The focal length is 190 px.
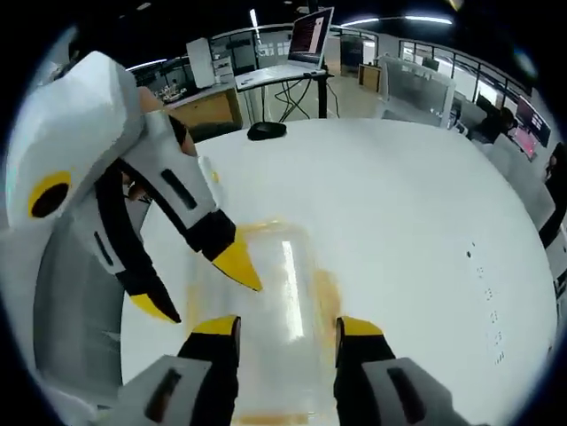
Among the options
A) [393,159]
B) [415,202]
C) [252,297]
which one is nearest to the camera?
[252,297]

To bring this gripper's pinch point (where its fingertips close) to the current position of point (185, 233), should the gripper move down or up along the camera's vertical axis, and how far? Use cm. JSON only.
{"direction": "up", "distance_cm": 5.1}

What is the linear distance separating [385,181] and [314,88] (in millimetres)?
3269

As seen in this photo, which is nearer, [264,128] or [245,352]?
[245,352]

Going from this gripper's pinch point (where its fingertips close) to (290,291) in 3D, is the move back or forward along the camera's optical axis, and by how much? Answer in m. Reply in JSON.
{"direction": "forward", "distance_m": 0.081}

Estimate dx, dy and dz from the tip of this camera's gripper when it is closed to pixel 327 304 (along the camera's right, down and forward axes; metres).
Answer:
(0.037, 0.032, 0.065)

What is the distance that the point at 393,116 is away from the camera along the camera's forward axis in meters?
0.813

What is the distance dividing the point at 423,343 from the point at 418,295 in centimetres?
6.3

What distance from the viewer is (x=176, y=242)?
0.884 ft

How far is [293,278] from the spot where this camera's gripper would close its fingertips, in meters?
0.090

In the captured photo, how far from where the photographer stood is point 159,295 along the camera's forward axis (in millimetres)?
110

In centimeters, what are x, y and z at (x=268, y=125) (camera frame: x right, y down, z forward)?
(-4.0, -25.8, 42.4)

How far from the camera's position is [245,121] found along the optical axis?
1758mm

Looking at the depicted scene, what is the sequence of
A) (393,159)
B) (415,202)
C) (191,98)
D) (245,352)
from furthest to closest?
(191,98) → (393,159) → (415,202) → (245,352)

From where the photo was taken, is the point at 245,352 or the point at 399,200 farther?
the point at 399,200

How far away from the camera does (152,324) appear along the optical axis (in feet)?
0.620

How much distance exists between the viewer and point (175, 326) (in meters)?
0.189

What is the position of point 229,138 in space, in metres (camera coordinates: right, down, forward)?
(-0.154, -0.250, 0.467)

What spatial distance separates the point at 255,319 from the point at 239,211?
0.550ft

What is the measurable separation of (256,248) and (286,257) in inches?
1.73

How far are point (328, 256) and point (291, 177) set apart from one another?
0.165 m

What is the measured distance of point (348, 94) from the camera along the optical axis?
2.721m

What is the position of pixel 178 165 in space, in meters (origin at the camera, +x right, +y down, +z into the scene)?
(-0.054, -0.031, 0.080)

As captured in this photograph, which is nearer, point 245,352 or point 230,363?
point 230,363

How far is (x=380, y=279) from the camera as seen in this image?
0.201 m

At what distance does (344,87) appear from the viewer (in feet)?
10.293

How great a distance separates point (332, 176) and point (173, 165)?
0.942 ft
